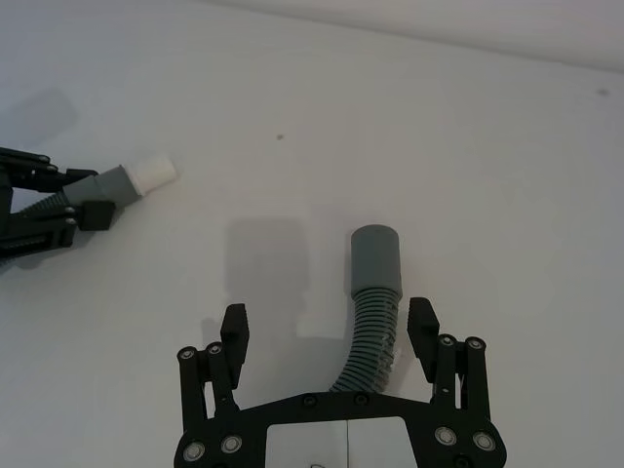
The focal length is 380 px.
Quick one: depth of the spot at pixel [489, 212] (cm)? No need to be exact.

28 centimetres

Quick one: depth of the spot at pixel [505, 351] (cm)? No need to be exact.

23 centimetres

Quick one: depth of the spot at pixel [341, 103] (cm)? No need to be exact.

32 centimetres

